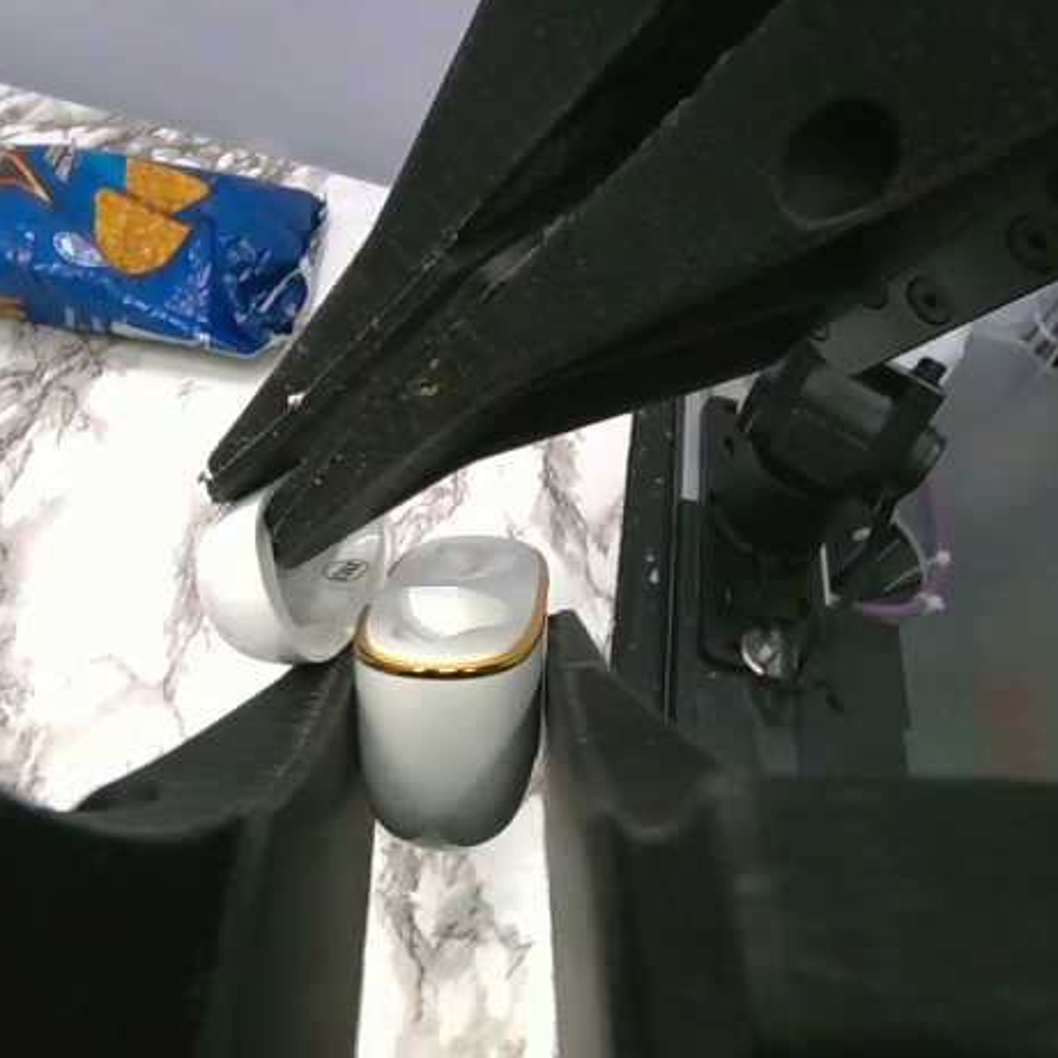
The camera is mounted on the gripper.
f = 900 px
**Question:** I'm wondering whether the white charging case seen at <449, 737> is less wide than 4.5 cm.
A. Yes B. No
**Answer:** A

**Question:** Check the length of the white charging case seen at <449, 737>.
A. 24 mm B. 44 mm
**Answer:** B

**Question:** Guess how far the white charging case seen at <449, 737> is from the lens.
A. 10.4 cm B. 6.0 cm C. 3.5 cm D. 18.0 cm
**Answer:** A

